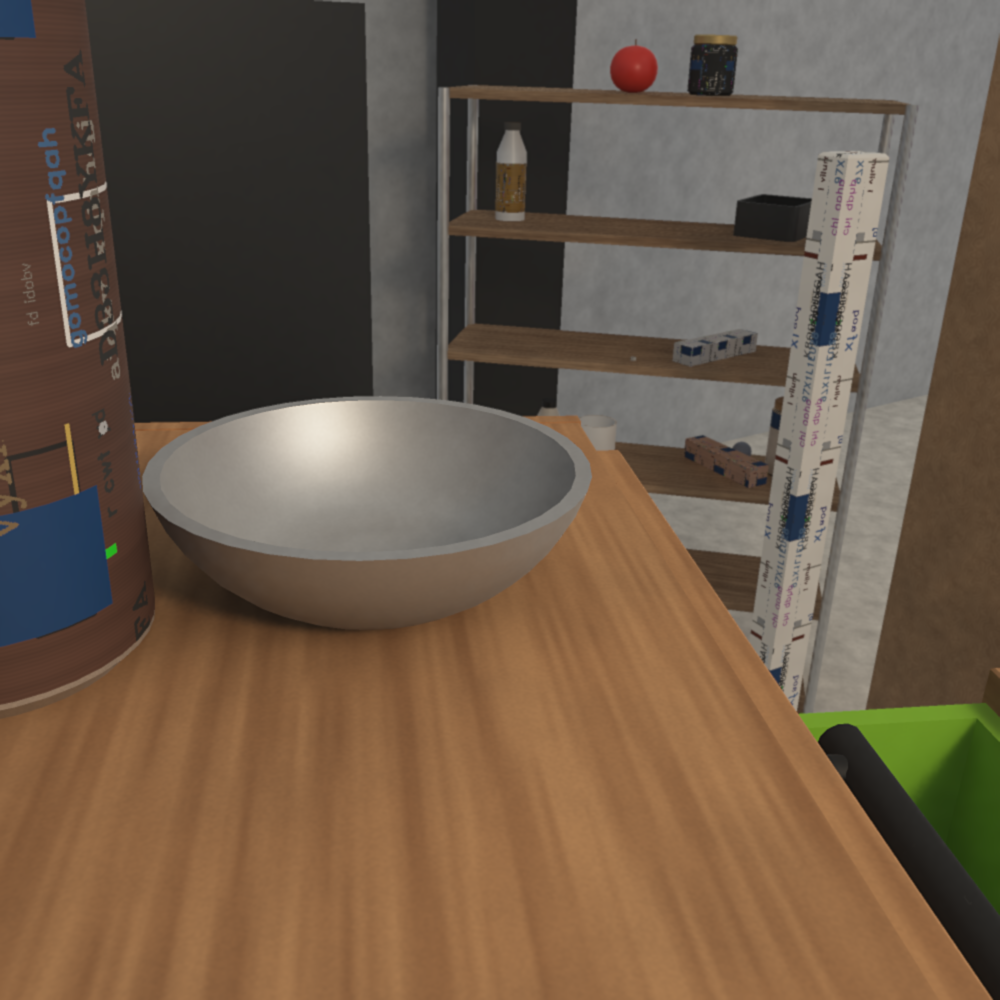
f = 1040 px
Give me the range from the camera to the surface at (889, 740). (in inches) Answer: 13.5 inches
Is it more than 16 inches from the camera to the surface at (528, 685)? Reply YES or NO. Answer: NO
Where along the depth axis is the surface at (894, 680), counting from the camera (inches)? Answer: 53.6 inches
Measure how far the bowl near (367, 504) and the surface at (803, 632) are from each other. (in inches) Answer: 55.9 inches
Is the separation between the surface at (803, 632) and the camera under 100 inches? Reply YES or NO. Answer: YES
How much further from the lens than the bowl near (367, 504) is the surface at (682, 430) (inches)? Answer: 127.4 inches
